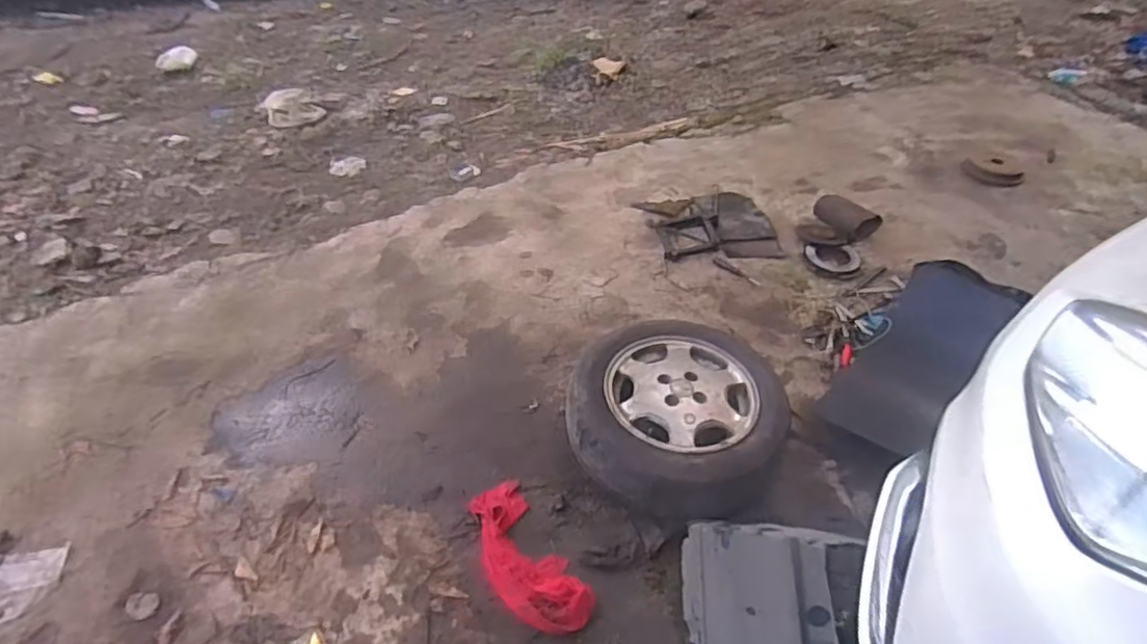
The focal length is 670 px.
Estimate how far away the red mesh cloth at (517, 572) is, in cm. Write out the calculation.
Edges: (476, 495), (572, 632)
Actual size ≈ 37.4 cm
Size in the image = sqrt((572 - 476)^2 + (632 - 495)^2) = 167 px
Distance from the camera = focal length * actual size / size in the image = 670 * 37.4 / 167 = 150.0 cm
